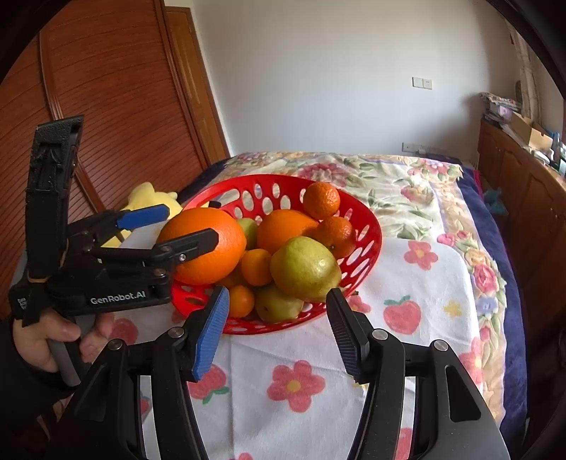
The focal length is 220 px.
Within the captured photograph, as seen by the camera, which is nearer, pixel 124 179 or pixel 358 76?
pixel 124 179

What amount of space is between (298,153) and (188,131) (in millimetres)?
668

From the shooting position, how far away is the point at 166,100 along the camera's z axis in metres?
0.87

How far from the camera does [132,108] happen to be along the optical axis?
2.312ft

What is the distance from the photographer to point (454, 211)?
2.137ft

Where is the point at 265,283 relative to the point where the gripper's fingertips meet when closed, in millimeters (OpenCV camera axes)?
(-13, 12, 82)

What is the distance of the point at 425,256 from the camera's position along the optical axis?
25.5 cm

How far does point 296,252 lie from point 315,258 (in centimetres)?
1.6

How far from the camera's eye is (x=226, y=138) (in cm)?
215.1

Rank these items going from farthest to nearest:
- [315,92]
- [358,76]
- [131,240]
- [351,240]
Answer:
1. [315,92]
2. [358,76]
3. [131,240]
4. [351,240]

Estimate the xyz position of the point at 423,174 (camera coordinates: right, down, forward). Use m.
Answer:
(0.712, -0.291, 0.860)

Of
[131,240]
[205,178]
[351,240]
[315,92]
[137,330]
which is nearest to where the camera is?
[351,240]

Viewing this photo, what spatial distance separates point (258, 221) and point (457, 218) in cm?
77.9

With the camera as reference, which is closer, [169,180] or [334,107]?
[169,180]

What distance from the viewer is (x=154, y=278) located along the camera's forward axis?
10.1cm

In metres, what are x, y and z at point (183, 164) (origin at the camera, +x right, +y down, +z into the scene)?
(-0.517, -0.390, 1.080)

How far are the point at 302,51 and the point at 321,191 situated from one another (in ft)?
5.88

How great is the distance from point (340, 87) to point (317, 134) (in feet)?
1.64

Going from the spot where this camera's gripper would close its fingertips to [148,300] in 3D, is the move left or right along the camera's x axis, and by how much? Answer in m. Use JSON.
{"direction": "left", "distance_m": 0.075}

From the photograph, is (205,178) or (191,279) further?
(205,178)

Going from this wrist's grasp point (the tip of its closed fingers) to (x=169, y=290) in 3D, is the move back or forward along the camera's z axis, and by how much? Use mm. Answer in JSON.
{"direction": "back", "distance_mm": 23}

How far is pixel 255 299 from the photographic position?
214 mm

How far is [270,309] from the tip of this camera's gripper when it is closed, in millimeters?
85

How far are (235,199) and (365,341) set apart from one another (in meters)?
0.28

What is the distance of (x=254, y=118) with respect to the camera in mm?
1910

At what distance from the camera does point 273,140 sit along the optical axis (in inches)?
79.44

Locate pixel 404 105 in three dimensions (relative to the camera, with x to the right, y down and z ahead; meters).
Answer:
(1.025, -1.044, 1.307)
